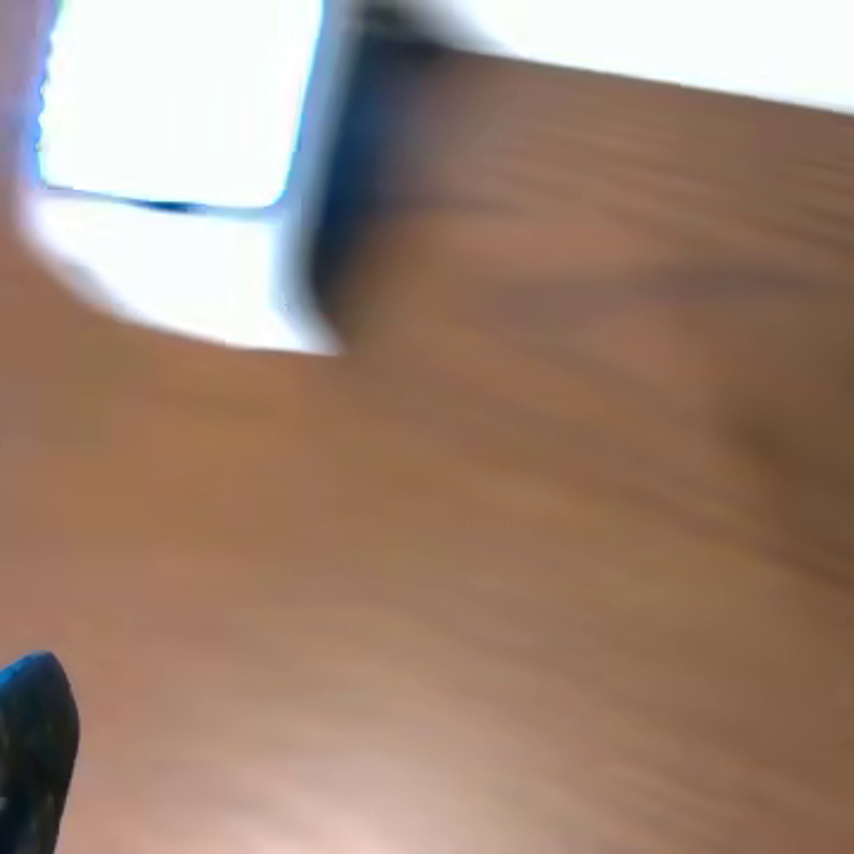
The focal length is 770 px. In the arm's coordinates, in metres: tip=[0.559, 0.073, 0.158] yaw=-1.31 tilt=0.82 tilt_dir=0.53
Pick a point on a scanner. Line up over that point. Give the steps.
Scanner: pixel (179, 164)
Where the gripper would land: (587, 707)
Offset right in the picture ≈ -0.121 m
Offset up in the picture ≈ 0.174 m
Picture right, in the arm's axes = (cos(yaw), sin(yaw)) = (cos(-1.31), sin(-1.31)) = (0.258, -0.966)
Picture up, in the arm's axes = (-sin(yaw), cos(yaw)) = (0.966, 0.258)
Move = offset right · picture right + offset up · picture up = -0.121 · (0.258, -0.966) + 0.174 · (0.966, 0.258) = (0.137, 0.162) m
Target = tip + move = (0.559, 0.073) + (0.137, 0.162) = (0.696, 0.235) m
Distance to move = √(0.137² + 0.162²) = 0.212 m
Lined up to begin with (within 0.02 m)? 0.212 ≥ 0.02, so no
